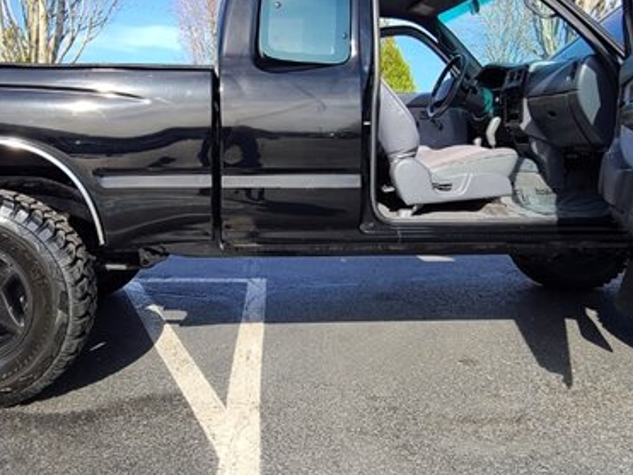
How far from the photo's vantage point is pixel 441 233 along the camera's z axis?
3.26m

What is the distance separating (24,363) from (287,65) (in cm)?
171

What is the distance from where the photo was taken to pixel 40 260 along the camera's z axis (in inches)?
113

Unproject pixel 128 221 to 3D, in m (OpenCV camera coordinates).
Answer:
(-0.82, -0.07, 3.01)

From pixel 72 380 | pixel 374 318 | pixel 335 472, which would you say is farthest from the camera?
pixel 374 318

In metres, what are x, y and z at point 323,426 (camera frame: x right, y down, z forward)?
(0.02, 0.77, 2.98)

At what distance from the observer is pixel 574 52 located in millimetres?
3843

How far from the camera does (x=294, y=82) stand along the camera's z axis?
303 cm

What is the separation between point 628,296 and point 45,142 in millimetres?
2696

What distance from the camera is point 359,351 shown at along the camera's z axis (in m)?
3.87

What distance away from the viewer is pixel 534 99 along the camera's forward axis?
3.90 m

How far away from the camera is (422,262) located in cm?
606

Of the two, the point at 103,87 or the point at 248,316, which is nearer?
the point at 103,87

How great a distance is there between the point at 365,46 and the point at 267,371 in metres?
1.65

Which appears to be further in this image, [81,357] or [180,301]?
[180,301]

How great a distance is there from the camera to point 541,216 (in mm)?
3443

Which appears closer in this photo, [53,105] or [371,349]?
[53,105]

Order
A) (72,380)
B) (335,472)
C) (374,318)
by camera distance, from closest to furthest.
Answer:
(335,472), (72,380), (374,318)

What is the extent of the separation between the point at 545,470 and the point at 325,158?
57.8 inches

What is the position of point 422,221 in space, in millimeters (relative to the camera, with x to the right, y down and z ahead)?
(473, -81, 3239)

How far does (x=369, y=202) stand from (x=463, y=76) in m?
1.83

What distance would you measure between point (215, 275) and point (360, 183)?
2.68 meters

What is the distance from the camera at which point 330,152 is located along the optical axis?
3.06 meters
